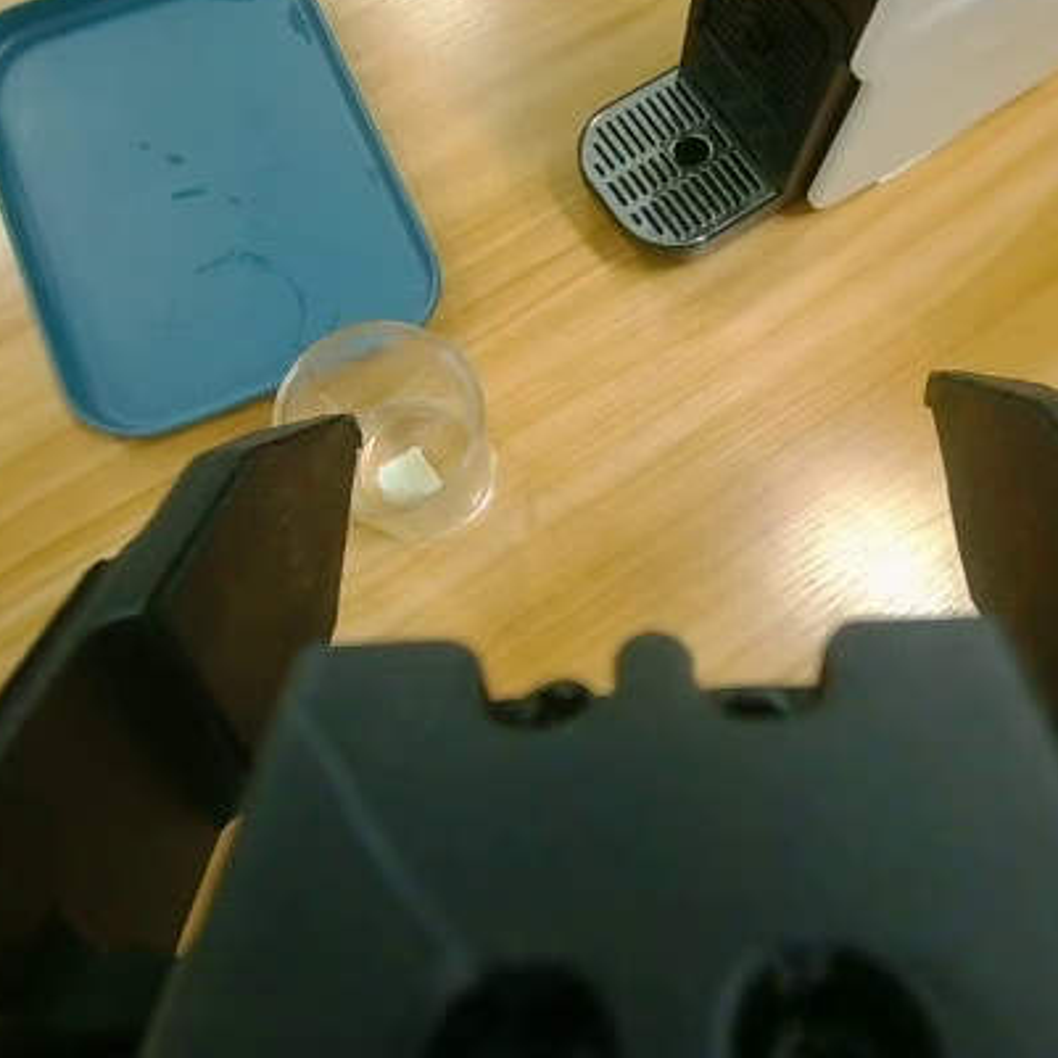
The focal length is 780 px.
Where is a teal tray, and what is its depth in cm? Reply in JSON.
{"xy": [183, 159], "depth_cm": 37.9}
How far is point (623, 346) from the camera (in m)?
0.380
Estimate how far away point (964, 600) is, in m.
0.367
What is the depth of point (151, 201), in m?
0.372
